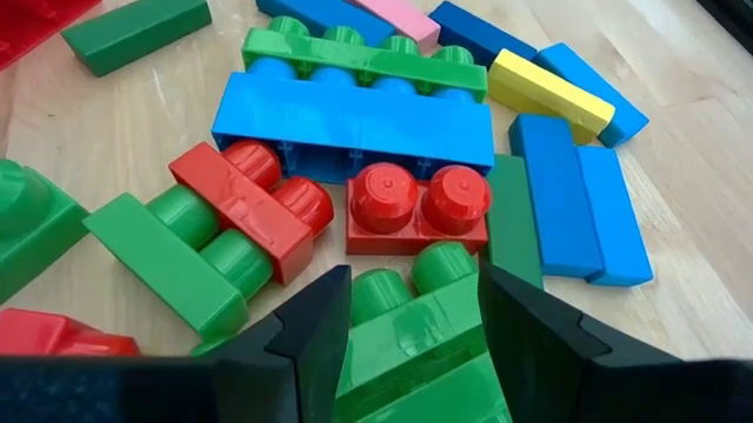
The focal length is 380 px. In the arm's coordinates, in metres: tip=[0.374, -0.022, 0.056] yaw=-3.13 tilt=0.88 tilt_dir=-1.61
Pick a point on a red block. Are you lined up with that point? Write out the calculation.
Red block: pixel (408, 213)
Going straight down, the gripper lands at: (403, 312)
Offset right in the picture ~ 0.002 m
Offset up in the picture ~ 0.040 m
Picture right, in the arm's axes = (cos(yaw), sin(yaw)) = (cos(-3.13), sin(-3.13)) = (-1.000, -0.012)
Picture up, in the arm's axes = (-sin(yaw), cos(yaw)) = (0.012, -1.000)
Move = offset right * picture right + offset up * picture up = 0.002 * (-1.000, -0.012) + 0.040 * (0.012, -1.000) = (-0.002, -0.040) m
Target = tip + move = (0.374, -0.022) + (-0.002, -0.040) = (0.372, -0.062) m
Distance to move = sqrt((-0.002)**2 + (-0.040)**2) = 0.040 m
Lined up (within 0.02 m)? 0.040 >= 0.02, so no
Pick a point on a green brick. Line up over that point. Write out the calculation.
Green brick: pixel (513, 241)
Going straight down, the gripper lands at: (403, 312)
Offset right in the picture ~ 0.053 m
Offset up in the picture ~ 0.038 m
Picture right, in the arm's axes = (cos(yaw), sin(yaw)) = (cos(-3.13), sin(-3.13)) = (-1.000, -0.012)
Picture up, in the arm's axes = (-sin(yaw), cos(yaw)) = (0.012, -1.000)
Move = offset right * picture right + offset up * picture up = 0.053 * (-1.000, -0.012) + 0.038 * (0.012, -1.000) = (-0.053, -0.039) m
Target = tip + move = (0.374, -0.022) + (-0.053, -0.039) = (0.321, -0.061) m
Distance to move = sqrt((-0.053)**2 + (-0.039)**2) = 0.066 m
Lined up before the move (within 0.02 m)? 0.066 >= 0.02, so no
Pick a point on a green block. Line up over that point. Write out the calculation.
Green block: pixel (137, 28)
Going straight down, the gripper lands at: (403, 312)
Offset right in the picture ~ -0.143 m
Offset up in the picture ~ 0.154 m
Picture right, in the arm's axes = (cos(yaw), sin(yaw)) = (cos(-3.13), sin(-3.13)) = (-1.000, -0.012)
Picture up, in the arm's axes = (-sin(yaw), cos(yaw)) = (0.012, -1.000)
Move = offset right * picture right + offset up * picture up = -0.143 * (-1.000, -0.012) + 0.154 * (0.012, -1.000) = (0.145, -0.152) m
Target = tip + move = (0.374, -0.022) + (0.145, -0.152) = (0.519, -0.174) m
Distance to move = sqrt(0.145**2 + (-0.152)**2) = 0.210 m
Lined up before the move (within 0.02 m)? 0.210 >= 0.02, so no
